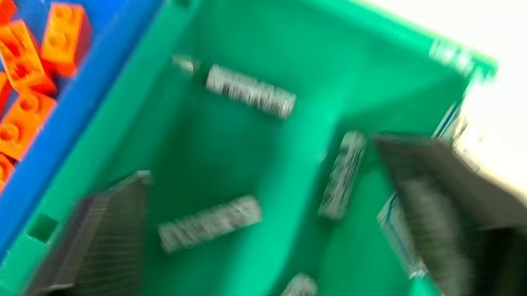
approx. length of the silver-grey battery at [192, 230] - 5 centimeters
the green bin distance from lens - 17 centimeters
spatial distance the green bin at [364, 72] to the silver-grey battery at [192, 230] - 11 centimeters
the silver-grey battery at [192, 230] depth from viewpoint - 18 centimeters
